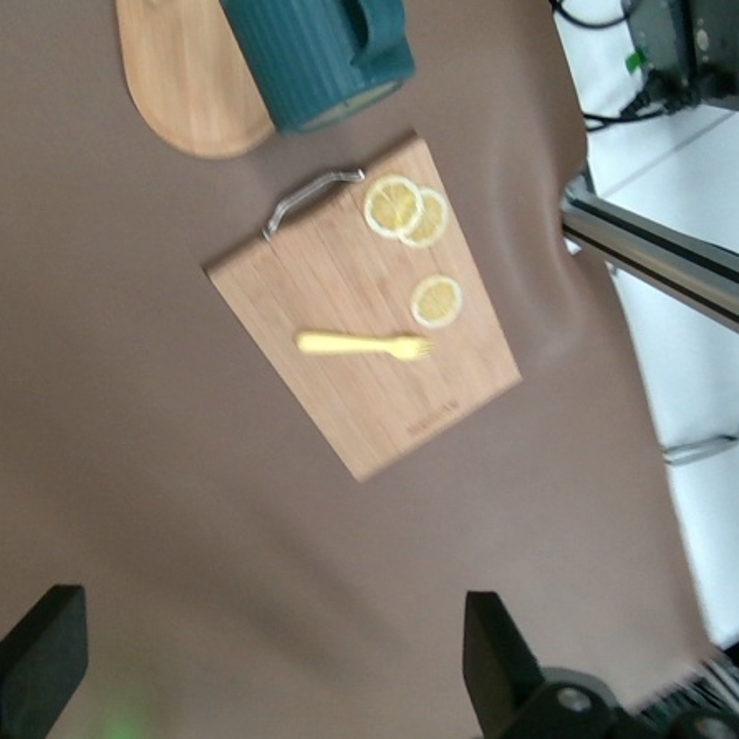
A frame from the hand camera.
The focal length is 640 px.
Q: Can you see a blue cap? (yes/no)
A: no
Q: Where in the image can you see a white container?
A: The camera can't see the white container from here.
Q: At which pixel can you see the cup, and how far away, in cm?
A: <313, 45>, 28.4 centimeters
